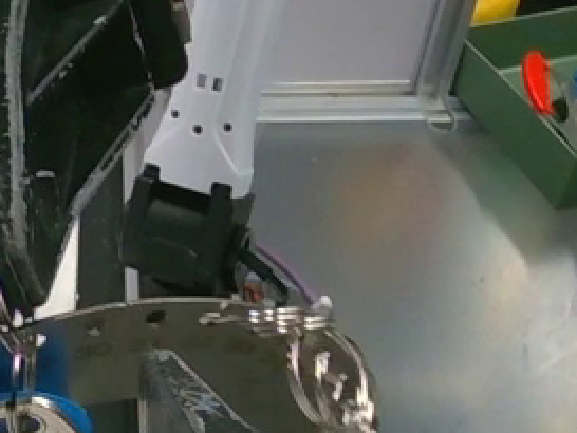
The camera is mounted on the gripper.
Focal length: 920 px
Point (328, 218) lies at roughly 802 millimetres from the camera.
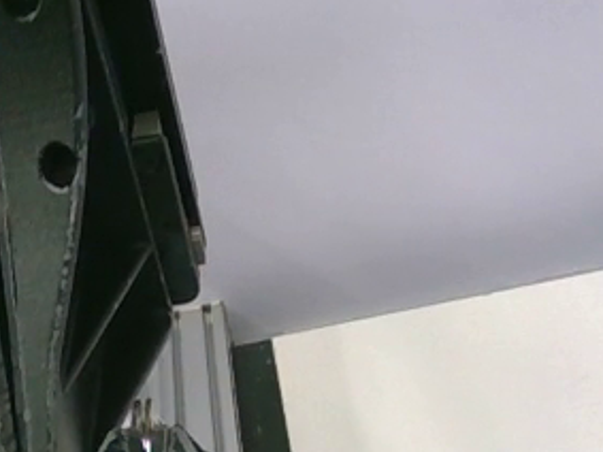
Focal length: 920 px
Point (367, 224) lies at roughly 814 millimetres from the camera.
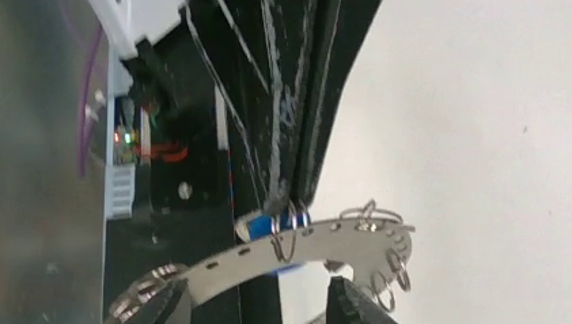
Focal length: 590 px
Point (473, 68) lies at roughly 671 millimetres from the camera.
